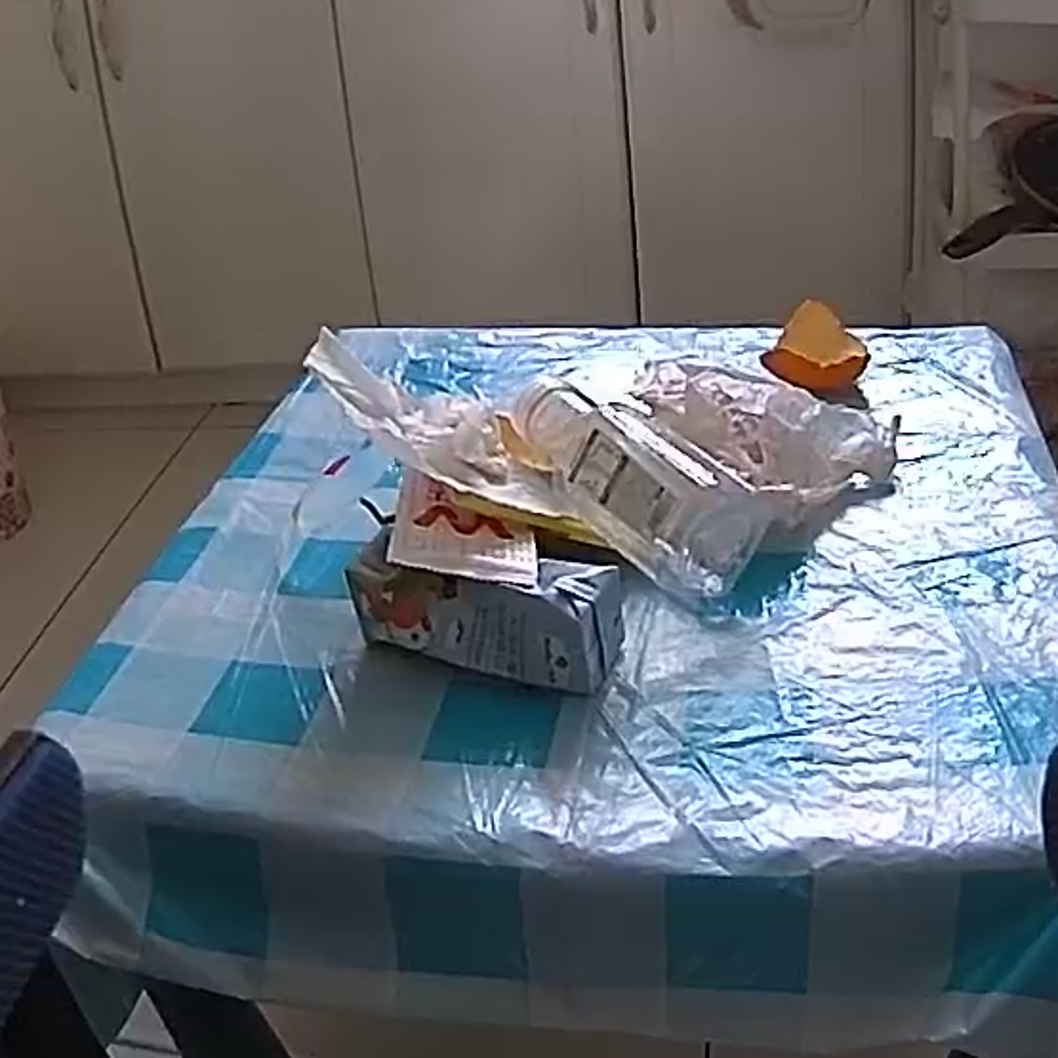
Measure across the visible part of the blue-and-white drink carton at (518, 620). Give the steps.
Physical span ~ 12.9 cm
Edge pixels: (350, 592), (622, 638)
Apparent span = sqrt((622 - 350)**2 + (638 - 592)**2) = 276 px
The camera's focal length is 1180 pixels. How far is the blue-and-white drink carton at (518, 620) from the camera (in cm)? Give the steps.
Distance from the camera = focal length * physical span / apparent span = 1180 * 12.9 / 276 = 55.2 cm
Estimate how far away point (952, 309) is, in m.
1.34
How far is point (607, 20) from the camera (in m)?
1.41
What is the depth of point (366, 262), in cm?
162.0
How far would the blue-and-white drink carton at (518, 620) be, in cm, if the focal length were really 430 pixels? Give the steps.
Distance from the camera = focal length * physical span / apparent span = 430 * 12.9 / 276 = 20.1 cm
